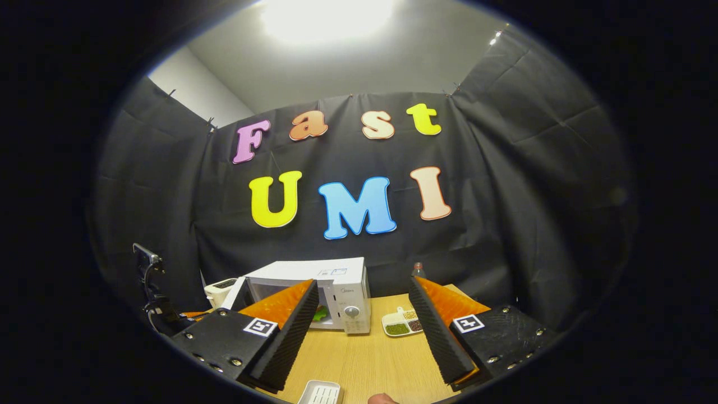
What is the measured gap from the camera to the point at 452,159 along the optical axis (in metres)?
0.868

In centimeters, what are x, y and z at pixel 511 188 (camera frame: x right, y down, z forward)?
(70.9, -9.3, 62.7)

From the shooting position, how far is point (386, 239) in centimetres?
81.8

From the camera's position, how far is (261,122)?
36.84 inches

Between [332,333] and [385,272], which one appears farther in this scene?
[385,272]

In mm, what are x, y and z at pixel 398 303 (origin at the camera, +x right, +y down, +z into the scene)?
(153, 461, 630)

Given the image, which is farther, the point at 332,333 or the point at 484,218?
the point at 484,218

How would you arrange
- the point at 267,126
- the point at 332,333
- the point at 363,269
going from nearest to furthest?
the point at 332,333 < the point at 363,269 < the point at 267,126

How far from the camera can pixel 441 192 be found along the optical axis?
848mm

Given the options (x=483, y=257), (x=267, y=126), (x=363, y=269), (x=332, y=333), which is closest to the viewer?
(x=332, y=333)

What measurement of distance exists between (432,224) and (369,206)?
325 millimetres

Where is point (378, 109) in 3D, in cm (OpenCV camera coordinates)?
(10.4, -67.2, 95.7)

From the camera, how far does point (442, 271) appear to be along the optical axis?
766 millimetres

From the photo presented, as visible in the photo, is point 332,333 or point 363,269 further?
point 363,269

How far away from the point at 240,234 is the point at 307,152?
2.070 feet

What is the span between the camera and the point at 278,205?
0.846m

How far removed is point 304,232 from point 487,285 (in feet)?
3.224

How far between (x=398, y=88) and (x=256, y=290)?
103.07 inches

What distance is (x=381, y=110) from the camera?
95.4 cm

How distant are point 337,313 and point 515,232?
837 mm

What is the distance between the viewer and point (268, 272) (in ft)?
1.744

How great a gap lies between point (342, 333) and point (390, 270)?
0.415 m

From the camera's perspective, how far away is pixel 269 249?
2.647 ft
